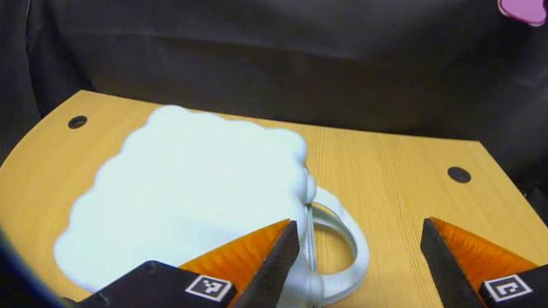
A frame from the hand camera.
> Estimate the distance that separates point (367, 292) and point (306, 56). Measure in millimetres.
438 mm
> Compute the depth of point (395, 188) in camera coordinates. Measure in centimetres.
40.3 cm
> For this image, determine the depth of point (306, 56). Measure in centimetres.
44.3 cm
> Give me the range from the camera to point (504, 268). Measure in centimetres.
6.5 cm
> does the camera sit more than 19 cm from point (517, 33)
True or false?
true
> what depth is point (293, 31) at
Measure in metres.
0.416 m
